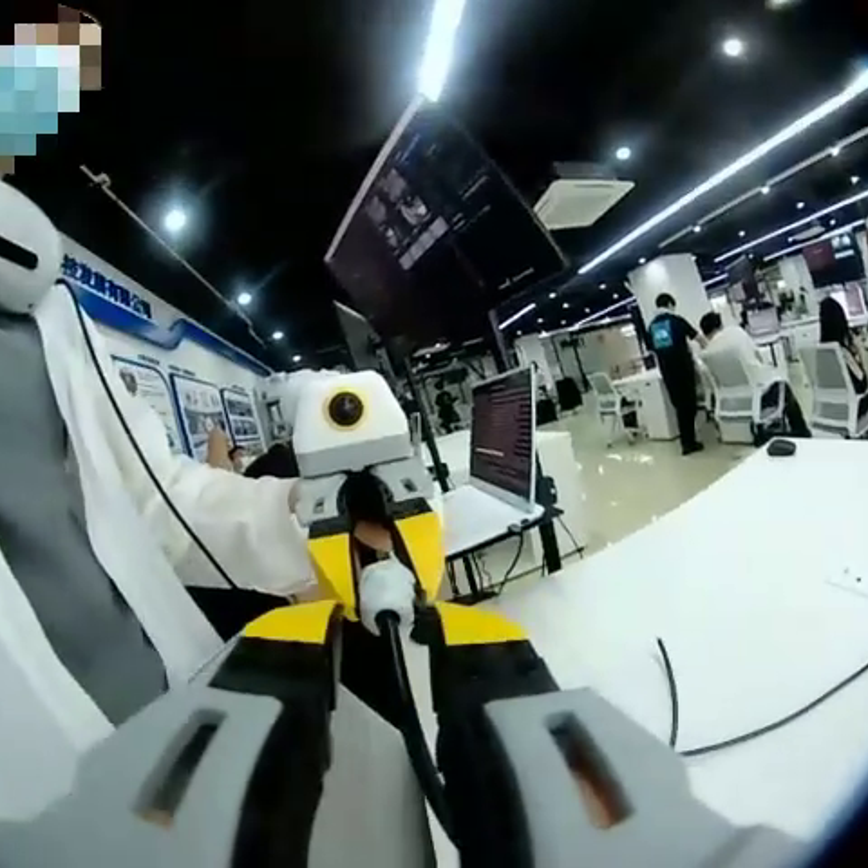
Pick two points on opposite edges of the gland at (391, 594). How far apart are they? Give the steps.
Physical size ≈ 1.9 cm
Edges: (358, 594), (415, 594)
Size in the image = 415 − 358 = 57 px
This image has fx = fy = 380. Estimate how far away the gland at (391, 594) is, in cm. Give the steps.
Distance = focal length × physical size ÷ size in the image = 380 × 1.9 ÷ 57 = 12.7 cm
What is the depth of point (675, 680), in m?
0.270
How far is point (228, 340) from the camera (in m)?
3.798
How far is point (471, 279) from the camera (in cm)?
60.9
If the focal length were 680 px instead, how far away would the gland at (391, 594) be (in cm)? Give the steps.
Distance = focal length × physical size ÷ size in the image = 680 × 1.9 ÷ 57 = 22.7 cm
